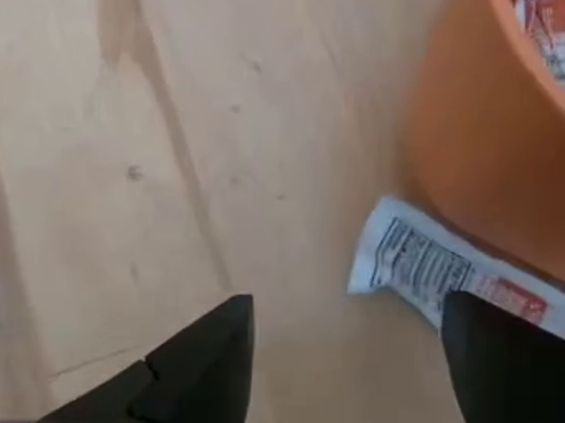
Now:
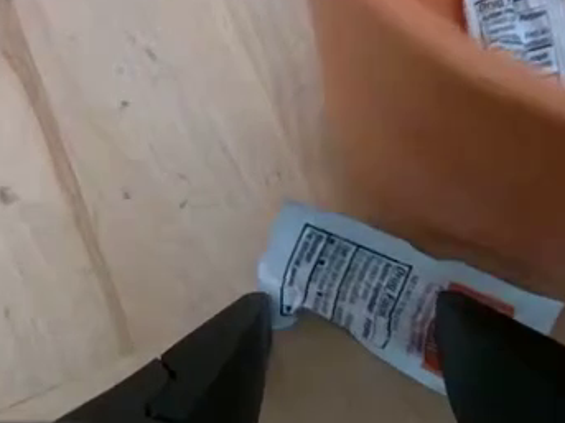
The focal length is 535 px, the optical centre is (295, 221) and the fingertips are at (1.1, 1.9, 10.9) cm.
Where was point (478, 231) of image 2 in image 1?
[515, 236]
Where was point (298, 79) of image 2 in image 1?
[376, 101]
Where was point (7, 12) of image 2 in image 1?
[138, 26]
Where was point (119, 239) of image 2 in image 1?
[227, 217]
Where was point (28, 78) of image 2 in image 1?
[155, 78]
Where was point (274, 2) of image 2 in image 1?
[355, 32]
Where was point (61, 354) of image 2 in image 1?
[178, 309]
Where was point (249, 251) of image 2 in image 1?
[333, 236]
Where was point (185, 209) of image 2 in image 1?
[282, 198]
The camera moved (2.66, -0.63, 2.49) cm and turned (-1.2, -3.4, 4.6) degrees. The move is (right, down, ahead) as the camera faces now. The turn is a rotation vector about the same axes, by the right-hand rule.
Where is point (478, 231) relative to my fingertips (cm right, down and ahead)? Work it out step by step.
In image 1: (515, 236)
Lens distortion: small
Without the rotation = (515, 236) rotated by (1.2, 3.4, -4.6) degrees = (553, 206)
Shift in x = 553 − 478 = 75 px
Pixels from centre = 553 − 295 = 258 px
Depth = (focal length × move right − pixels from centre × move ahead) ÷ shift = (535 × 2.66 − 258 × 2.49) ÷ 75 = (1423.1 − 642.42) ÷ 75 = 780.68 ÷ 75 = 10.4 cm
Right of the camera = (x − centre x) × depth ÷ focal length = (478 − 295) × 10.4 ÷ 535 = 3.6 cm
Down from the camera = (y − centre y) × depth ÷ focal length = (231 − 221) × 10.4 ÷ 535 = 0.2 cm
Offset = (right, down, depth) − fingertips = (3.6, 0.2, 10.4) − (1.1, 1.9, 10.9) = (2.5, -1.7, -0.5) cm
Between the fingers? maybe
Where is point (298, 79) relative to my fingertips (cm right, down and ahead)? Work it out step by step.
In image 1: (376, 101)
Lens distortion: small
Without the rotation = (376, 101) rotated by (1.2, 3.4, -4.6) degrees = (399, 80)
Shift in x = 399 − 298 = 101 px
Pixels from centre = 399 − 295 = 104 px
Depth = (focal length × move right − pixels from centre × move ahead) ÷ shift = (535 × 2.66 − 104 × 2.49) ÷ 101 = (1423.1 − 258.96) ÷ 101 = 1164.14 ÷ 101 = 11.5 cm
Right of the camera = (x − centre x) × depth ÷ focal length = (298 − 295) × 11.5 ÷ 535 = 0.1 cm
Down from the camera = (y − centre y) × depth ÷ focal length = (79 − 221) × 11.5 ÷ 535 = -3.1 cm
Offset = (right, down, depth) − fingertips = (0.1, -3.1, 11.5) − (1.1, 1.9, 10.9) = (-1.0, -5.0, 0.6) cm
Between the fingers? no
